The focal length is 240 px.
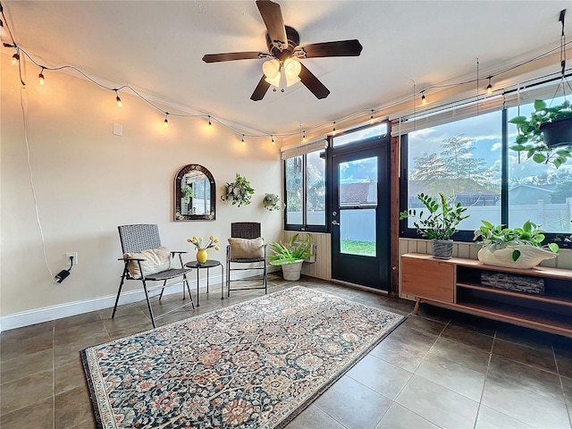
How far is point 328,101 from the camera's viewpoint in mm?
3219

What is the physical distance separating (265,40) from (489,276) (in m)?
3.01

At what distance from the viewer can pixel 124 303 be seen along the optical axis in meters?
2.90

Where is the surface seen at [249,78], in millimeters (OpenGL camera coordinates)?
(-405, 1525, -2664)

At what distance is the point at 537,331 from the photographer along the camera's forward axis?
222cm

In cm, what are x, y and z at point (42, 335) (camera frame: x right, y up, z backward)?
(-221, -110, -216)

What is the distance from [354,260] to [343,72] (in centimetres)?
254

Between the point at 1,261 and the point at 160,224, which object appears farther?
the point at 160,224

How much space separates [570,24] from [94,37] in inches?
155

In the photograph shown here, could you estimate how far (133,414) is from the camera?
4.23 ft

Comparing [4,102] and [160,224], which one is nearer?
[4,102]

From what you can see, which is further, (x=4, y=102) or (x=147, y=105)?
(x=147, y=105)

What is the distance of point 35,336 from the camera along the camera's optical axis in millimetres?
2146

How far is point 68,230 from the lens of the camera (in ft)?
8.41

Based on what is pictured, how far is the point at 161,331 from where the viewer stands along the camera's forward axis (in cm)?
221

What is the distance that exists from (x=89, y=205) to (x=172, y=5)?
2205mm

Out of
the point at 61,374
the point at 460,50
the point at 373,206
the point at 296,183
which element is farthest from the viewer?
the point at 296,183

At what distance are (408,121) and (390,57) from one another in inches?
38.9

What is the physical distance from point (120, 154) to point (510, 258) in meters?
4.21

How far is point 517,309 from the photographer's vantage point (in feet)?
7.18

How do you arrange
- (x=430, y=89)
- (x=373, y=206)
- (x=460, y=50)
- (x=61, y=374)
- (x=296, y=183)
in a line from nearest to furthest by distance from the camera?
(x=61, y=374) < (x=460, y=50) < (x=430, y=89) < (x=373, y=206) < (x=296, y=183)

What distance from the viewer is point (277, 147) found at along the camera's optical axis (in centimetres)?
464

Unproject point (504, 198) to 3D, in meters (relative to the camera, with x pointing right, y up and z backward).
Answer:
(2.26, 0.16, -2.46)
